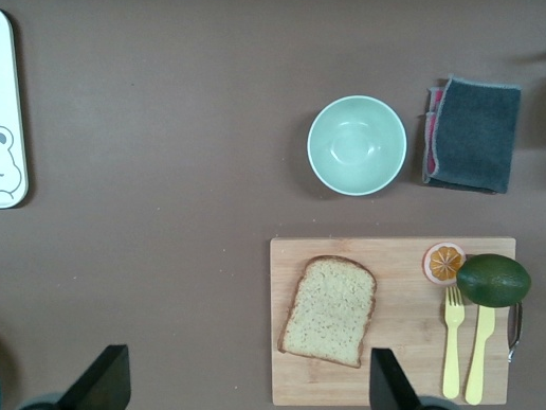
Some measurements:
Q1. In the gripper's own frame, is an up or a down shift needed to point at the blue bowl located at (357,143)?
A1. up

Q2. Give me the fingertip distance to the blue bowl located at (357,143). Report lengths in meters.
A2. 0.416 m

